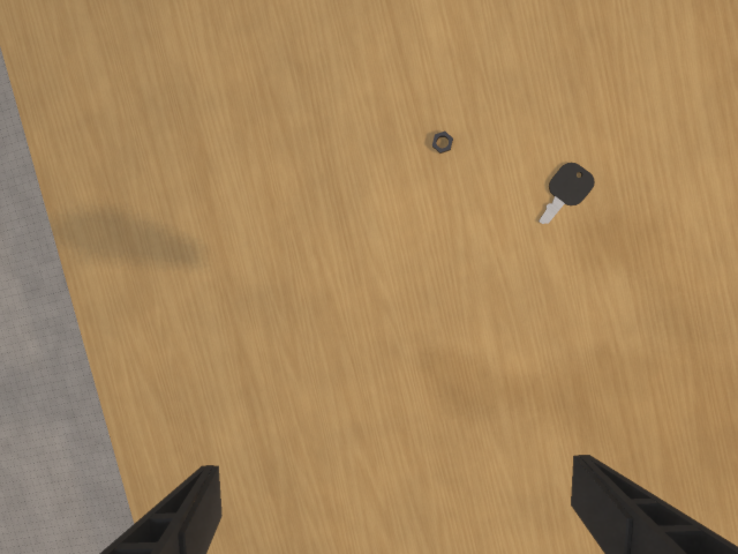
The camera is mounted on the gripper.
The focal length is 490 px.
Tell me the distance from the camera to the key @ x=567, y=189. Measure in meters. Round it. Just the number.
0.33
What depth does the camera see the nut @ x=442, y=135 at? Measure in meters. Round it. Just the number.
0.33
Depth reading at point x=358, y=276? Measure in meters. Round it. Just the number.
0.36
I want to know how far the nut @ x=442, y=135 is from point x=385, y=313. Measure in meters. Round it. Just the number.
0.13
